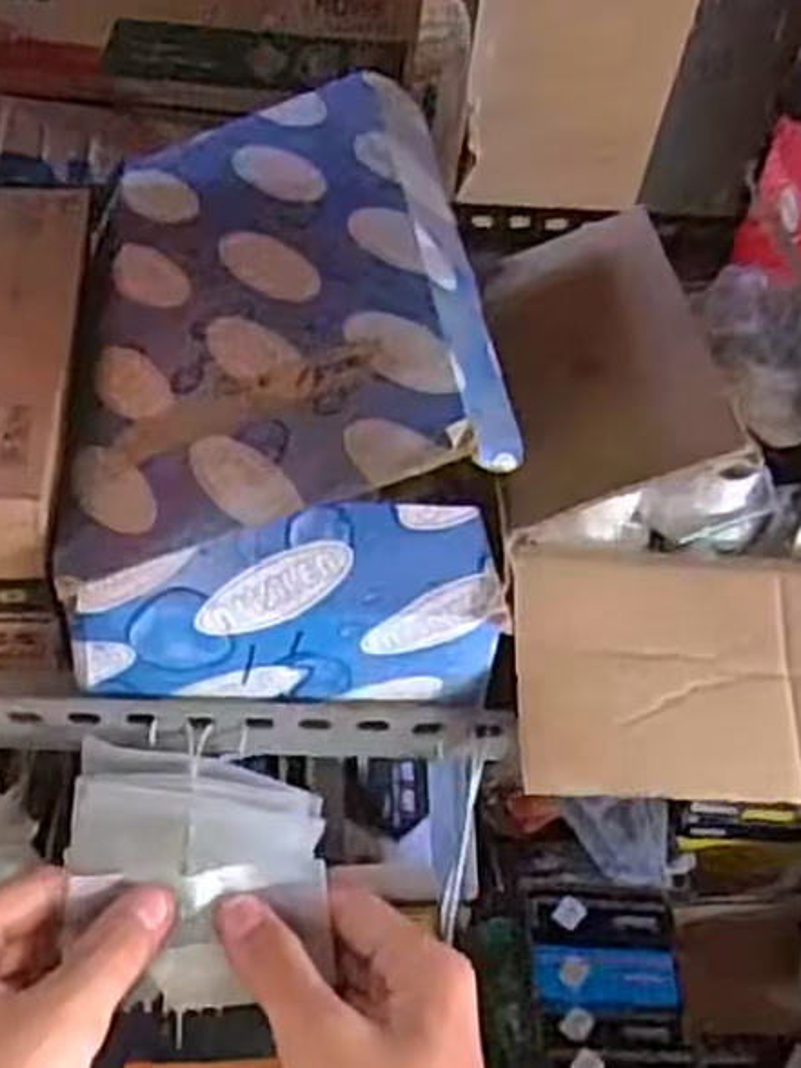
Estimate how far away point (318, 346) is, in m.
0.494
